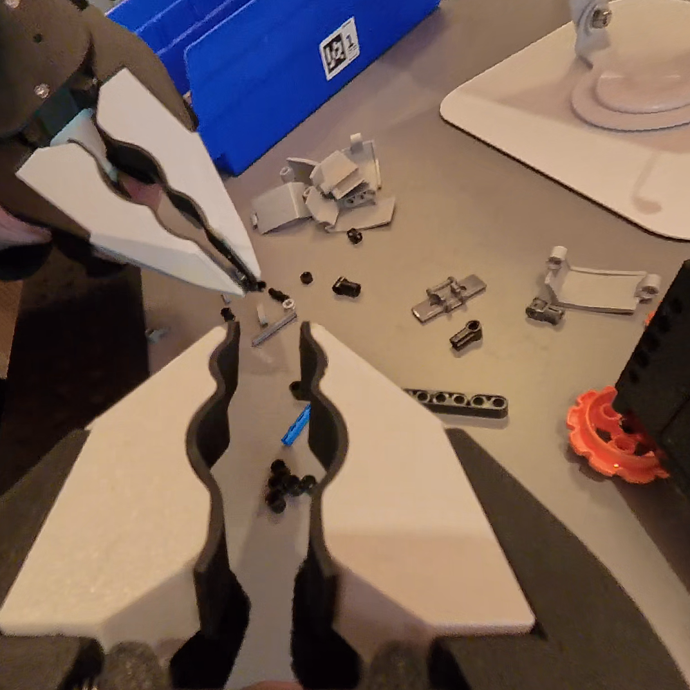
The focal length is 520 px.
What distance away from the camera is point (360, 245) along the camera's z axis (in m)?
0.337

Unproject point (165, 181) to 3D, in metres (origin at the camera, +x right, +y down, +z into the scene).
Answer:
(-0.074, -0.065, 0.204)

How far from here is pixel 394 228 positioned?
13.36 inches

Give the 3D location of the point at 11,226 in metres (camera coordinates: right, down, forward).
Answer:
(-0.183, -0.065, 0.263)

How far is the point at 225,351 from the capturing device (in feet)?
0.385

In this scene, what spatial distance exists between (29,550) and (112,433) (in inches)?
1.02

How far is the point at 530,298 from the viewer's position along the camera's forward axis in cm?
27.8

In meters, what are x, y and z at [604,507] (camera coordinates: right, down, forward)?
(0.094, 0.061, 0.206)

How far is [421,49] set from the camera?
48.1 centimetres

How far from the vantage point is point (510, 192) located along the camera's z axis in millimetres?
333

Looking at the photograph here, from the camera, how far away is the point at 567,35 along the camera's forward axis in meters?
0.421

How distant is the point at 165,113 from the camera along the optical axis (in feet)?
0.690

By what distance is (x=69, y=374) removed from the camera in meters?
0.299

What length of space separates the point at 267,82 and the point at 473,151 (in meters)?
0.169
